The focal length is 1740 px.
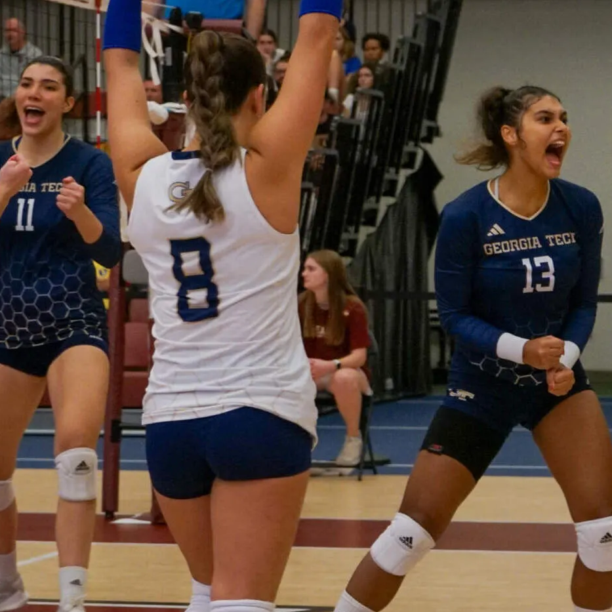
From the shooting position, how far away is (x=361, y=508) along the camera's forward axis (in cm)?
884

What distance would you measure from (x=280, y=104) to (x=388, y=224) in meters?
12.1

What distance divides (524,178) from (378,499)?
4.52 meters

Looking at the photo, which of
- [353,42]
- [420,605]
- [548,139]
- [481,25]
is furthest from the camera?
[481,25]

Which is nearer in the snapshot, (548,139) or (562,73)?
(548,139)

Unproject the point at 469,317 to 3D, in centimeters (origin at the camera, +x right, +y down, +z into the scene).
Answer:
(45, 3, 481)

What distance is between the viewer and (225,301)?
10.8 feet

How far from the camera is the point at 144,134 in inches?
137

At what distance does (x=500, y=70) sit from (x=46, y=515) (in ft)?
34.3

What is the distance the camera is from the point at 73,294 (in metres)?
5.60

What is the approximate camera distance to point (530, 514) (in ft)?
28.4

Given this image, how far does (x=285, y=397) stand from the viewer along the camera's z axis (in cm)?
327

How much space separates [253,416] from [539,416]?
1786 millimetres

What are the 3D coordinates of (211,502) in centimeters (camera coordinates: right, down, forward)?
(-18, 37, 330)

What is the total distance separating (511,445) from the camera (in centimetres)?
1219

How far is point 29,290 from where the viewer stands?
18.3 feet

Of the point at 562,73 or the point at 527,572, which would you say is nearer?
the point at 527,572

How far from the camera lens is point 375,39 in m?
14.8

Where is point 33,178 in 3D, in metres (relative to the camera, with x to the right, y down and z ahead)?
(-0.88, -0.41, 5.58)

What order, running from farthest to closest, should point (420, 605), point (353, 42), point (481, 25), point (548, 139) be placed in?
1. point (481, 25)
2. point (353, 42)
3. point (420, 605)
4. point (548, 139)

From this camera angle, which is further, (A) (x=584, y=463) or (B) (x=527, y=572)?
(B) (x=527, y=572)

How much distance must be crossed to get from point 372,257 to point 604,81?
4.36 m

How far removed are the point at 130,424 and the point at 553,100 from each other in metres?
7.40
